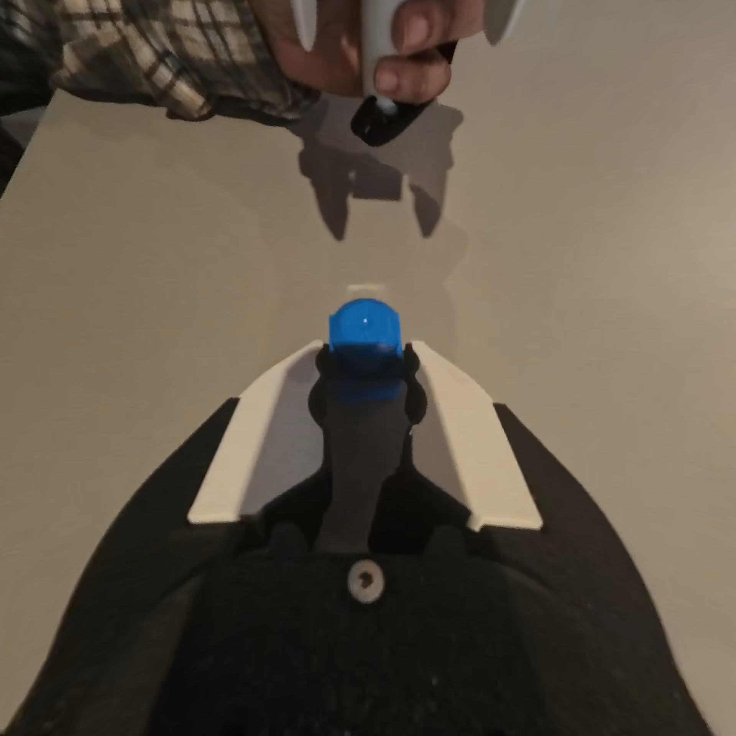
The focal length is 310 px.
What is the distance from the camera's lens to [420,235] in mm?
196

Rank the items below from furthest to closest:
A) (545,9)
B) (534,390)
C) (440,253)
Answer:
1. (545,9)
2. (440,253)
3. (534,390)

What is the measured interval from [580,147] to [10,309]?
1.250 feet

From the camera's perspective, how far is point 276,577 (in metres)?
0.049

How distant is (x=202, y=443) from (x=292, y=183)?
0.197 meters

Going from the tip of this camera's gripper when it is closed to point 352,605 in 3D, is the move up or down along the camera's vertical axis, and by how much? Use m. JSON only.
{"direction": "down", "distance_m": 0.045}

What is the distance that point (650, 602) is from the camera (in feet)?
0.167

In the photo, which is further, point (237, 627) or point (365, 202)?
point (365, 202)

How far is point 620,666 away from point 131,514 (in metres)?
0.085

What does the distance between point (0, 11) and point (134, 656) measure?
1.293ft

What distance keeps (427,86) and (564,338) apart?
5.78 inches

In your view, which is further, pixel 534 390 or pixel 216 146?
pixel 216 146

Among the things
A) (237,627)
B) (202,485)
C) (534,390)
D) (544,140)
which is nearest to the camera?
(237,627)

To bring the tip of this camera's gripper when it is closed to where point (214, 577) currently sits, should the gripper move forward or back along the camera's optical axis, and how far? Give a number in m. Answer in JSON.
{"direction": "back", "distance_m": 0.094}

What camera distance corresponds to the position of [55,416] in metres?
0.164

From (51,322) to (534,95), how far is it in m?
0.362

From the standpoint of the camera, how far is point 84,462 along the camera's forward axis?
156mm

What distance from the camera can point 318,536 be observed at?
14.4cm

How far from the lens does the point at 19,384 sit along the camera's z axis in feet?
0.555

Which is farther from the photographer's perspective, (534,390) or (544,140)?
(544,140)

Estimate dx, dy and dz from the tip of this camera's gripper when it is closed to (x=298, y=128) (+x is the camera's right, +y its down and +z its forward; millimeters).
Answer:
(-51, -166, 83)

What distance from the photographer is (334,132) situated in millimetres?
224

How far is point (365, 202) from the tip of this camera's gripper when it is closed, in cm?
11.7

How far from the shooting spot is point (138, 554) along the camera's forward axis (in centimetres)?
5.6

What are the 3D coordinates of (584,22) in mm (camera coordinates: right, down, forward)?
(181, -289, 258)

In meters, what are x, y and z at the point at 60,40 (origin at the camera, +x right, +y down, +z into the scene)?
(-0.212, -0.226, 0.213)

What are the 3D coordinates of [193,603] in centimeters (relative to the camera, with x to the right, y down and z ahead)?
(-2.6, 3.5, 4.6)
